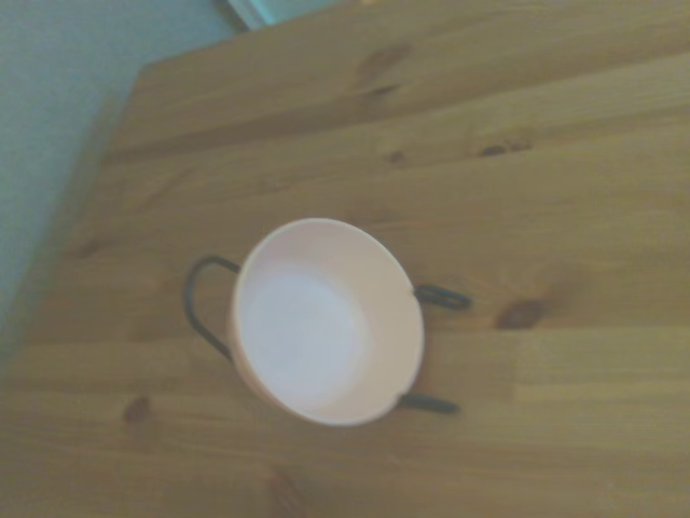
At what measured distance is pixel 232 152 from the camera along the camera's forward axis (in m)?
0.62

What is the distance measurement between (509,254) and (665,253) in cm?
9.0

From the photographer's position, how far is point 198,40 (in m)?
1.02

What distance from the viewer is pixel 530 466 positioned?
0.36 m

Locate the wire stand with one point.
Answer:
(189, 298)

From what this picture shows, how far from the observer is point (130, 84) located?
2.954ft

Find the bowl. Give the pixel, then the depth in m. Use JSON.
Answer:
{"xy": [322, 323], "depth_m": 0.422}

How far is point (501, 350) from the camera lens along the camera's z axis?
1.307 feet

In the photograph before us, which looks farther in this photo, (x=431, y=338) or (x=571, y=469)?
(x=431, y=338)

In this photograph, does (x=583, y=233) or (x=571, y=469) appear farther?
(x=583, y=233)

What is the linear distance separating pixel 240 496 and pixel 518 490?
7.19 inches

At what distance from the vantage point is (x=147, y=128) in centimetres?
71.6

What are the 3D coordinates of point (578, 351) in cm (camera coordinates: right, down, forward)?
(13.3, 5.0, 37.6)

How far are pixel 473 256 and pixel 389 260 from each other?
0.06 metres

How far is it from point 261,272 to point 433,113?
0.687 ft

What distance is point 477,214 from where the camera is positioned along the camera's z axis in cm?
45.3

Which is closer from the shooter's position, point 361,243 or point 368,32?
point 361,243

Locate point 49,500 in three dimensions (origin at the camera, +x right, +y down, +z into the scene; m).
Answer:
(-0.229, 0.185, 0.521)

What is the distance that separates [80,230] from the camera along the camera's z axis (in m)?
0.68
